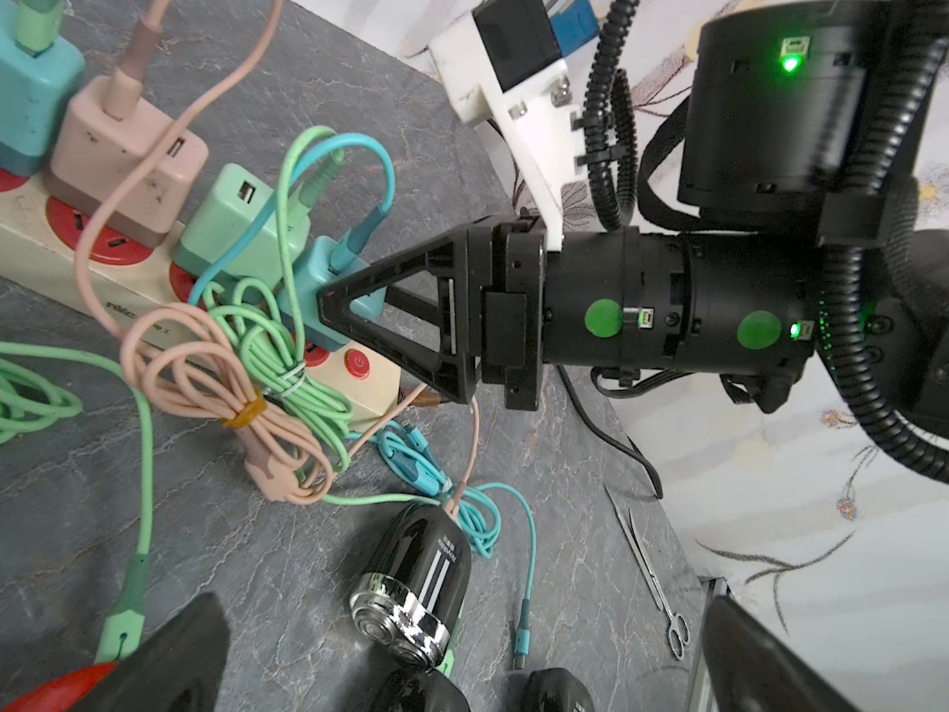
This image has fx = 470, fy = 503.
Prompt: What's the approach distance from the fingertips to the teal charger seen at <306, 286> in inches? Digits only.
Response: 4.9

Prompt: The power strip seen at <21, 211> vs. the black electric shavers seen at <418, 581> — which is nearer the gripper?
Response: black electric shavers

Prompt: Aligning with the teal charger seen at <306, 286>. Lateral correction? Vertical correction in inches?
Response: left 2.7; up 1.0

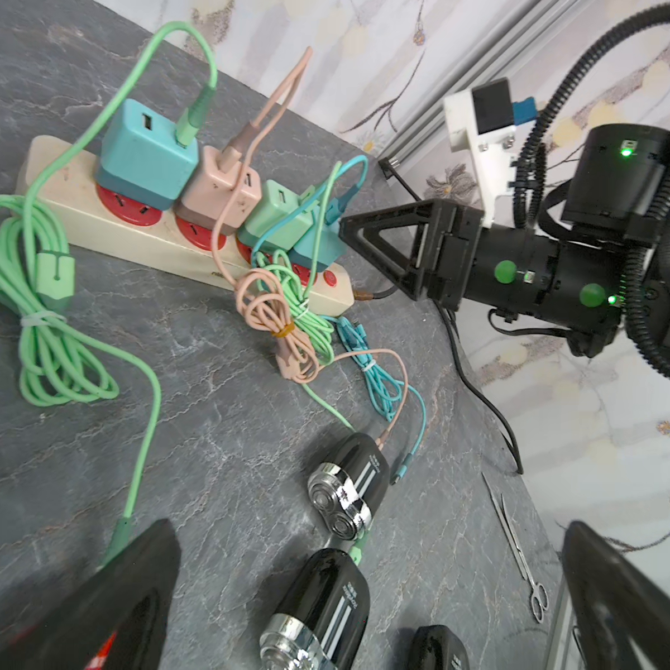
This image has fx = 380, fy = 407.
Prompt: What's the approach distance from the fingertips to the power strip seen at <90, 224> in inches? Digits only.
Response: 6.1

Prompt: Aligning with the power strip seen at <90, 224>. Lateral correction? Vertical correction in inches?
Response: left 6.4; up 1.7

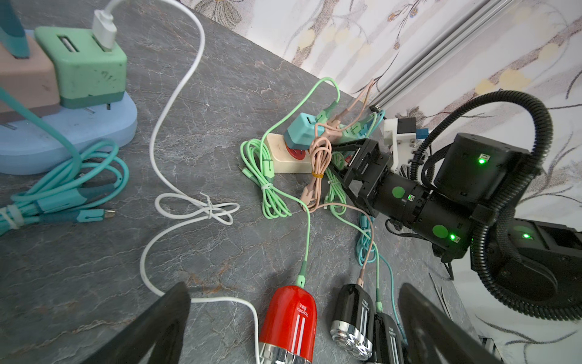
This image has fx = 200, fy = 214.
Prompt: What's the approach distance from the fingertips to the red shaver seen at <291, 318> in inches? Digits only.
Response: 2.0

Prompt: Aligning with the red shaver seen at <291, 318>. Lateral correction? Vertical correction in inches?
Response: left 0.2; down 4.1

